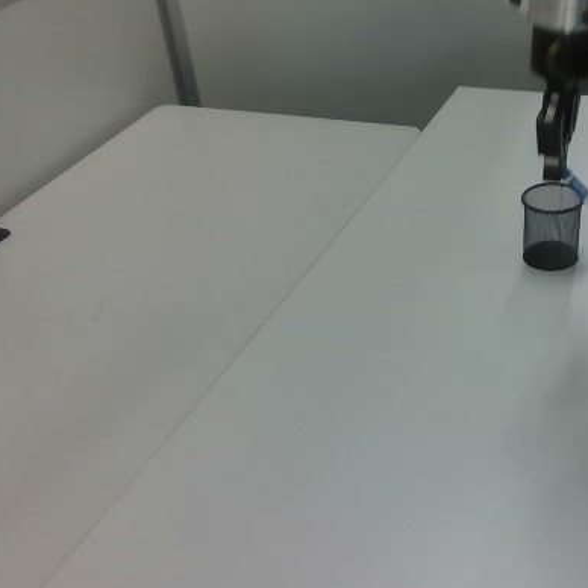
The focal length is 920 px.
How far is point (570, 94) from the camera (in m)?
1.03
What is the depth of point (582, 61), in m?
0.99
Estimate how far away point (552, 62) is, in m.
0.99
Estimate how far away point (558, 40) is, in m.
0.99
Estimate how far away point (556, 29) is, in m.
0.98
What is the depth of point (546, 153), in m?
1.07
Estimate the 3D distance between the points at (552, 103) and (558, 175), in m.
0.10
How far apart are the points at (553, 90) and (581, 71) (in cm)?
3.4
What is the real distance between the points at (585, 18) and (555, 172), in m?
0.18
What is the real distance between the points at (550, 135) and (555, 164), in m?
0.06
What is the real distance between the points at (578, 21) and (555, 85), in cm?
7.3
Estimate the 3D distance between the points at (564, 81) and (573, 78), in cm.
1.0
